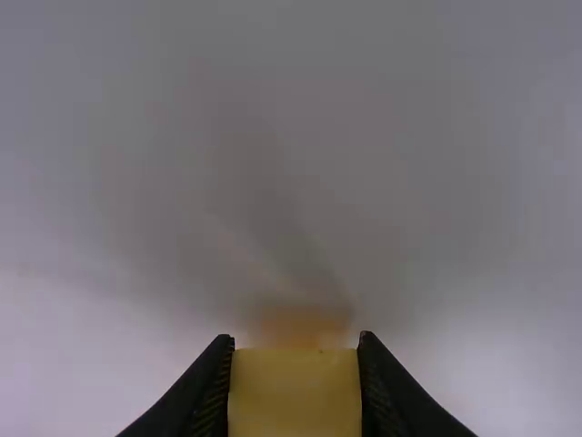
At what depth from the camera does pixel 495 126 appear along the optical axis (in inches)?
2.48

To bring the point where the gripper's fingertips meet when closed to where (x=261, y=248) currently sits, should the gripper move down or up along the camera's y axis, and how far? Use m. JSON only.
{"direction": "up", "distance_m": 0.029}

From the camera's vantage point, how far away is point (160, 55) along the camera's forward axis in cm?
6.0

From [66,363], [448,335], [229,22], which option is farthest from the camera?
[66,363]

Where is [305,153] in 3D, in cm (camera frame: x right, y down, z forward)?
(0.3, -1.4, 7.0)

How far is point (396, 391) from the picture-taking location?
0.06 m

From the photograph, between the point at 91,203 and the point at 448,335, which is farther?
the point at 448,335

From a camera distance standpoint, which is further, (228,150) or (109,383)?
(109,383)

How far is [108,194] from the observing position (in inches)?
3.17

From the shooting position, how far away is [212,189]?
0.08m

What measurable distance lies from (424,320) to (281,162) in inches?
2.51

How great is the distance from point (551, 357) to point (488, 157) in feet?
0.26

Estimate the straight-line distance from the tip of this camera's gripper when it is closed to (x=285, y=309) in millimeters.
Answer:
13

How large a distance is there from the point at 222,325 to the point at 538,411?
0.12 metres

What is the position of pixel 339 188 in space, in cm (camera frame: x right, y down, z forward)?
(1.0, -0.7, 7.5)

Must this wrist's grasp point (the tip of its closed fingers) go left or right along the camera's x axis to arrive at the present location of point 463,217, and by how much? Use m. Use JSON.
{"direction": "right", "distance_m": 0.036}

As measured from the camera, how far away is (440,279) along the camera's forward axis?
9.0 cm

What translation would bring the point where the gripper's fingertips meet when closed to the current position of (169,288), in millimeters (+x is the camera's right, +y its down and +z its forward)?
(-35, -16, 6)

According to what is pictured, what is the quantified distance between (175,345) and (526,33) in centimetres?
12.3

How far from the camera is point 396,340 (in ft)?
0.36

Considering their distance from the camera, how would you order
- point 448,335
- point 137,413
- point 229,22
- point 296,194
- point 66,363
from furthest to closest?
point 137,413, point 66,363, point 448,335, point 296,194, point 229,22

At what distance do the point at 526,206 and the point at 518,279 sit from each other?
2.4 cm

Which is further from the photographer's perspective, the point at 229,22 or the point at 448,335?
the point at 448,335

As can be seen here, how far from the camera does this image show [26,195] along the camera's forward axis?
0.08 meters

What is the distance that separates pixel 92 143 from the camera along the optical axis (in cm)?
7.2

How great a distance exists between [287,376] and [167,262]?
0.138 ft

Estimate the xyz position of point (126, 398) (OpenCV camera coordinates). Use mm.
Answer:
(-72, 77, 154)
